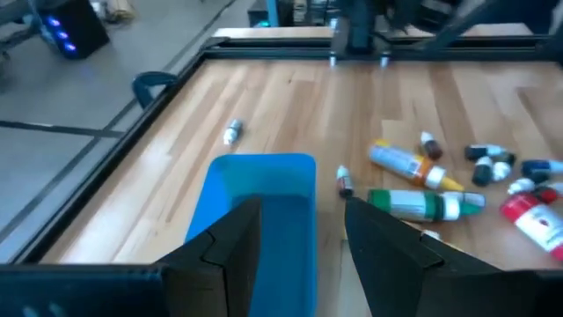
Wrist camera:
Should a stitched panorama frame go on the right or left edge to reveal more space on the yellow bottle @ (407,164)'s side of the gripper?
Right.
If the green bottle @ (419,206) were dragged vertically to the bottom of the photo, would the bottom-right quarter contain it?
Yes.
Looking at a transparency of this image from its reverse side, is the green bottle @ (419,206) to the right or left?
Left.
